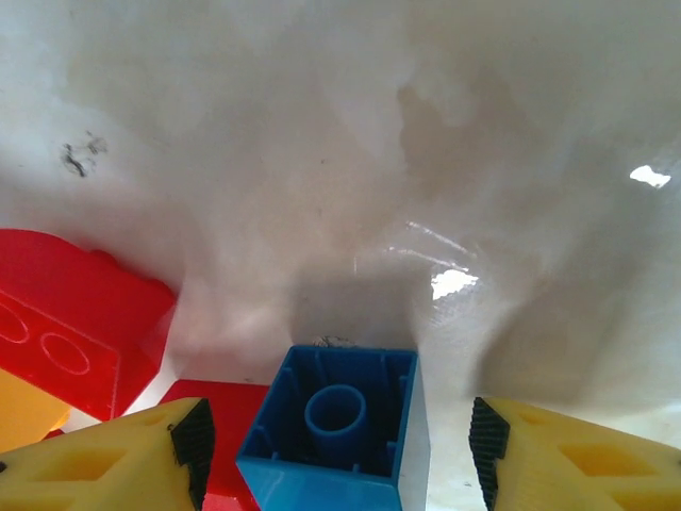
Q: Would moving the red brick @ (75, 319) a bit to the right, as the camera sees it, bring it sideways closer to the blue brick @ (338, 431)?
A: yes
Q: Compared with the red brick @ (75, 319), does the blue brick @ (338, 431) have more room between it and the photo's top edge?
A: yes
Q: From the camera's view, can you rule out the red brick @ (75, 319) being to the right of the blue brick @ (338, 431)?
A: yes
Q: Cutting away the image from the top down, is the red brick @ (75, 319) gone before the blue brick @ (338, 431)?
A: yes
